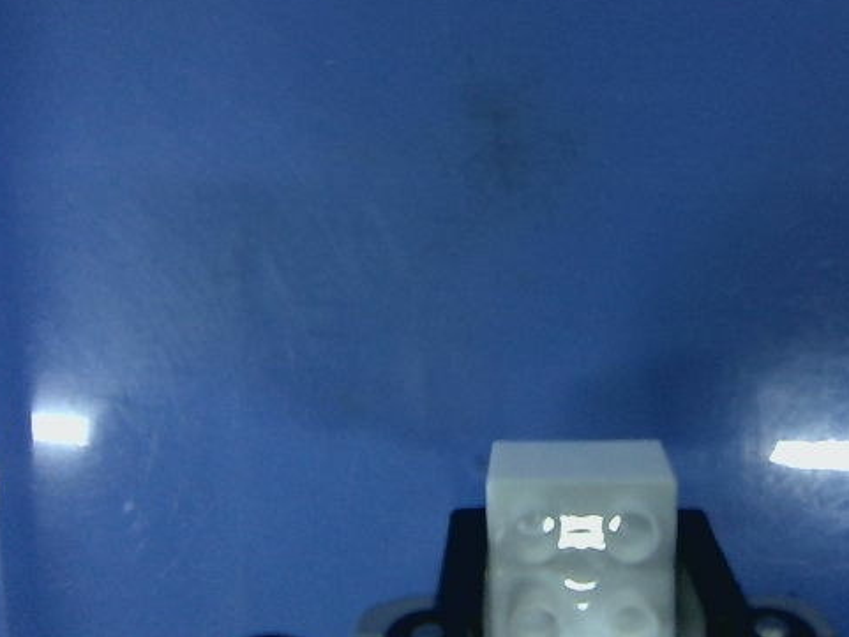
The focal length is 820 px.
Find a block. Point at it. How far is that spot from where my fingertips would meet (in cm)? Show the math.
Where the fingertips would meet: at (585, 551), depth ≈ 16.0 cm
Block: at (581, 512), depth ≈ 14.1 cm
Ahead = object depth − fingertip depth = 14.1 − 16.0 = -1.9 cm
Right of the fingertips ≈ -0.2 cm
Down from the fingertips ≈ -1.4 cm
Total distance = √(ahead² + right² + down²) = √((-1.9)² + (-0.2)² + (-1.4)²) = 2.4 cm
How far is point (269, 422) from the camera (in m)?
0.18
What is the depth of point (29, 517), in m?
0.18
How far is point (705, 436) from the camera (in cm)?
17.1
